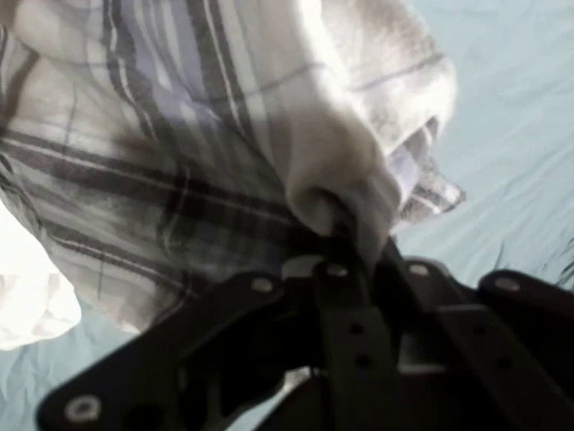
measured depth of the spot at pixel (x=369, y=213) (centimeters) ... 13.7
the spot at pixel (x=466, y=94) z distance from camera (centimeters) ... 88.7
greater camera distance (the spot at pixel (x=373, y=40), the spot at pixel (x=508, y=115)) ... spot at pixel (x=508, y=115)
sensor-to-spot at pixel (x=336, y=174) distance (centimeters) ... 13.6
